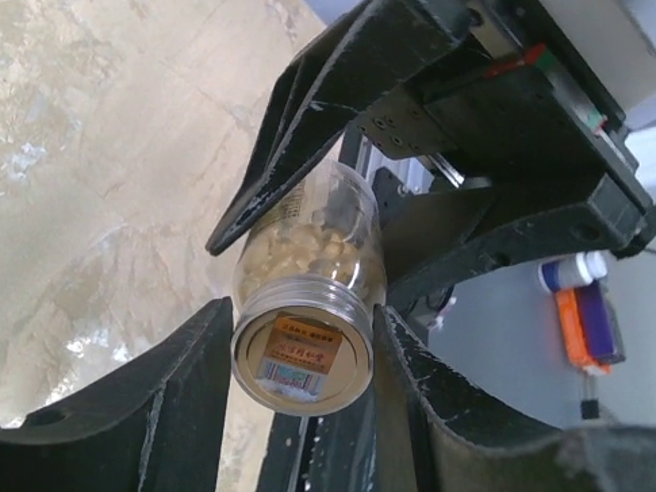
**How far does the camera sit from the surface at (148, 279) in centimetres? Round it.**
about 34 centimetres

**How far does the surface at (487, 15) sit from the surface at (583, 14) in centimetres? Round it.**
about 2 centimetres

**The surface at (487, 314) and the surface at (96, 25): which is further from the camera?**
the surface at (487, 314)

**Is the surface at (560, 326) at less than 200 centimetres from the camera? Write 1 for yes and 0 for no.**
1

